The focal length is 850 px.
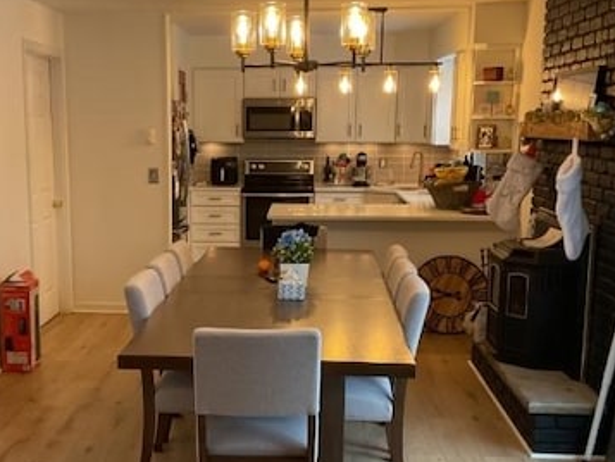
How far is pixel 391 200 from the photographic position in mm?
8439

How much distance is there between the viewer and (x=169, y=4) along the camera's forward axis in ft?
20.2

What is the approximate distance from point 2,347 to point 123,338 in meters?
1.04

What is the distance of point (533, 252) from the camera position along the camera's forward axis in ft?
14.9

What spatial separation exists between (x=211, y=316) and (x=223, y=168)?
5504mm

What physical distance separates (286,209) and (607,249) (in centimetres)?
259

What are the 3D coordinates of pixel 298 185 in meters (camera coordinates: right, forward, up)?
(-0.09, 8.72, 0.46)

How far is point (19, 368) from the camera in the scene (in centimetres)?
517

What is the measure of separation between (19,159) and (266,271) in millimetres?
2208

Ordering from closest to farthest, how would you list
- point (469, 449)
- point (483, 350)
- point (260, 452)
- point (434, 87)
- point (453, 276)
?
point (260, 452) → point (469, 449) → point (483, 350) → point (453, 276) → point (434, 87)

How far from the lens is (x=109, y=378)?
5060 mm

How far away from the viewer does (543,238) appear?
4.86m

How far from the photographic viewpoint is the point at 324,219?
6.05 metres

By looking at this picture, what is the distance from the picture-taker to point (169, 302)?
370 cm

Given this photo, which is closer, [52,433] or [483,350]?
[52,433]

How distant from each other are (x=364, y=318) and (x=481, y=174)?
13.5ft

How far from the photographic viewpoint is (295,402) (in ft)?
9.28

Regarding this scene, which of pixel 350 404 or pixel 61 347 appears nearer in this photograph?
pixel 350 404

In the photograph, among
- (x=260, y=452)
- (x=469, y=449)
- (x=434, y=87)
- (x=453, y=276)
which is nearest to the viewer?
(x=260, y=452)

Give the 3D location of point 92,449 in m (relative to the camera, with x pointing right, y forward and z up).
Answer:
(-1.03, 3.94, -1.04)

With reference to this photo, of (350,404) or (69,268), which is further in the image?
(69,268)

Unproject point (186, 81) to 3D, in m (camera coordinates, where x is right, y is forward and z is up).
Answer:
(-1.21, 8.55, 1.49)

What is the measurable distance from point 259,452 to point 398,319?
1.00 meters
